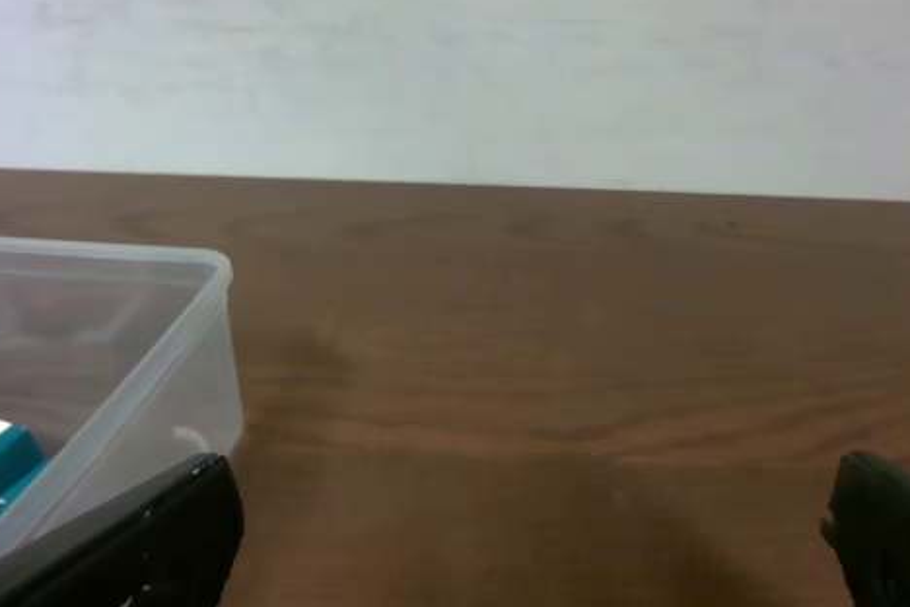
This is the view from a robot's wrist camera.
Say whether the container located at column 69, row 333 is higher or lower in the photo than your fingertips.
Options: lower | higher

higher

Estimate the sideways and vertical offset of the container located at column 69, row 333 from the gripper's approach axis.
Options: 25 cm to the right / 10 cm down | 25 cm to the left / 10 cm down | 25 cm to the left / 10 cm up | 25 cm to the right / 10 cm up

25 cm to the left / 10 cm down

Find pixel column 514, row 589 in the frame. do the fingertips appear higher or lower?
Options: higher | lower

higher

